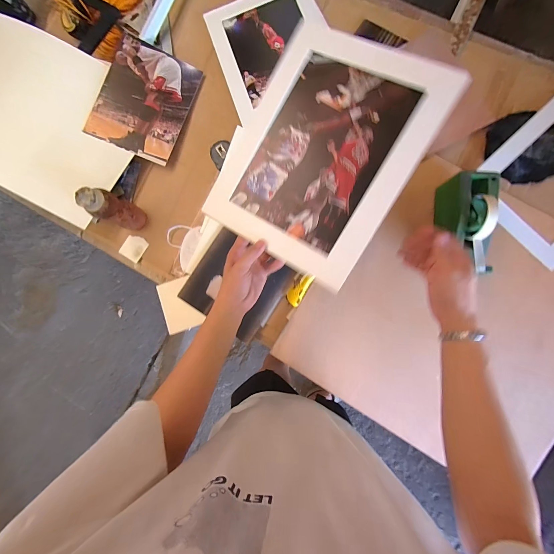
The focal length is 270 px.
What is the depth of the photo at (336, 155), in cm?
40.7
